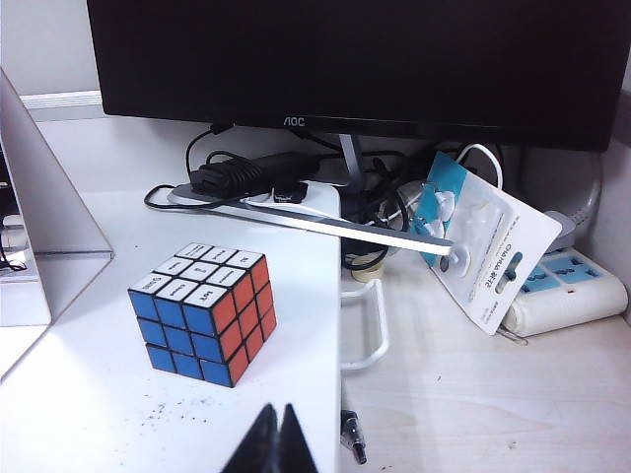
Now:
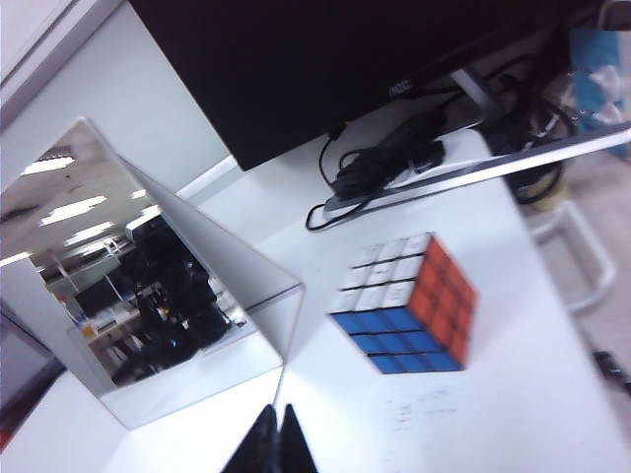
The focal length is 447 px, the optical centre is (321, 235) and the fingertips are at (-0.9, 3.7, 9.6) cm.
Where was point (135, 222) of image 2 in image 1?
out of view
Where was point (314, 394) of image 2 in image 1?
[71, 364]
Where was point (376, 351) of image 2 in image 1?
[156, 342]
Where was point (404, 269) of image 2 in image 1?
[223, 276]
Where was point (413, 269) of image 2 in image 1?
[231, 279]
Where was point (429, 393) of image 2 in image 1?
[189, 399]
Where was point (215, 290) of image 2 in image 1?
[7, 222]
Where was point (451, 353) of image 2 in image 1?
[228, 368]
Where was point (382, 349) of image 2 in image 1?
[163, 342]
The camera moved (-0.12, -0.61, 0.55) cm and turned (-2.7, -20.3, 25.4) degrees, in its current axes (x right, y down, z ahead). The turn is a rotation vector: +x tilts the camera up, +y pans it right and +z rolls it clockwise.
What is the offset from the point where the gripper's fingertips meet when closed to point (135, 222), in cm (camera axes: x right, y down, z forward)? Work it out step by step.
In image 1: out of view, so can't triangulate
Estimated depth ≈ 32.7 cm
Right of the camera = (x − centre x) × depth ÷ focal length = (135 − 321) × 32.7 ÷ 447 = -13.6 cm
Down from the camera = (y − centre y) × depth ÷ focal length = (222 − 235) × 32.7 ÷ 447 = -1.0 cm
Offset = (right, down, depth) − fingertips = (-13.6, -1.0, 32.7) − (-0.9, 3.7, 9.6) = (-12.7, -4.7, 23.1) cm
Is that point where the fingertips would close? no
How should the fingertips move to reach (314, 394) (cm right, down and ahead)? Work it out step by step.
In image 1: (71, 364)
Lens distortion: small, but the parallax is too slight for a reliable depth
Estimated depth ≈ 31.0 cm
Right of the camera = (x − centre x) × depth ÷ focal length = (314 − 321) × 31.0 ÷ 447 = -0.5 cm
Down from the camera = (y − centre y) × depth ÷ focal length = (394 − 235) × 31.0 ÷ 447 = 11.0 cm
Offset = (right, down, depth) − fingertips = (-0.5, 11.0, 31.0) − (-0.9, 3.7, 9.6) = (0.4, 7.3, 21.4) cm
Is that point where the fingertips would close? no
